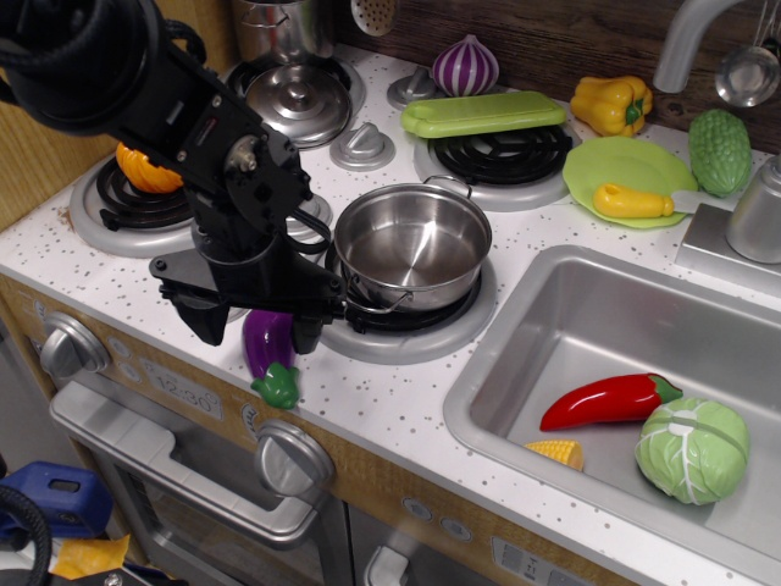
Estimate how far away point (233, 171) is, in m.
0.278
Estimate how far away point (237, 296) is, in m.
0.377
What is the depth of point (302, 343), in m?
0.413
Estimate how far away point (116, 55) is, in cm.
20.3
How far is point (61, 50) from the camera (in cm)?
19.3
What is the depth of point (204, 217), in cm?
32.7
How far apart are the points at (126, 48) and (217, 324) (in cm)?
24.1
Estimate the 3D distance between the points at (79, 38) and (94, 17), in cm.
0.8
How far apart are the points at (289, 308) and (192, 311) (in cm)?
5.1
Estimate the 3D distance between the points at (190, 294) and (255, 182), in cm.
11.9
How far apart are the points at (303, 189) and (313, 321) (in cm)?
8.0
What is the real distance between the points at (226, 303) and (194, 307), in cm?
1.7
